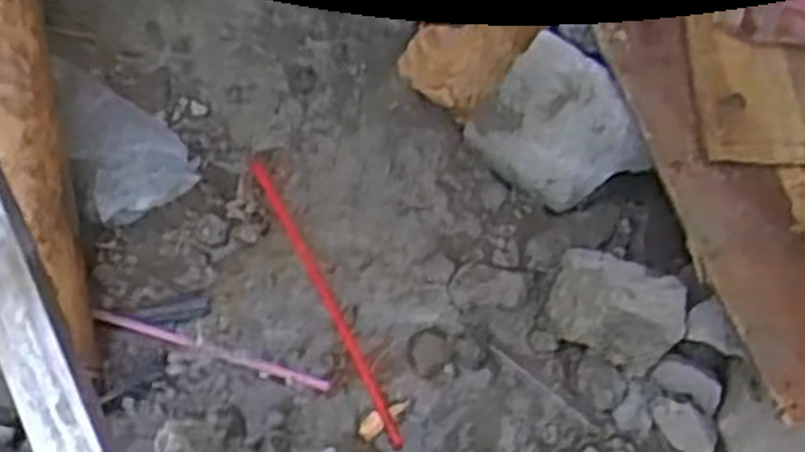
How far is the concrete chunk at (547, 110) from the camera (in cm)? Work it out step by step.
Endpoints: (520, 55), (650, 170)
True size ≈ 12.8 cm
Size in the image = √((650 - 520)² + (170 - 55)²) = 174 px
Focal length ≈ 1020 px
Depth = focal length · true size / size in the image = 1020 · 12.8 / 174 = 75.0 cm
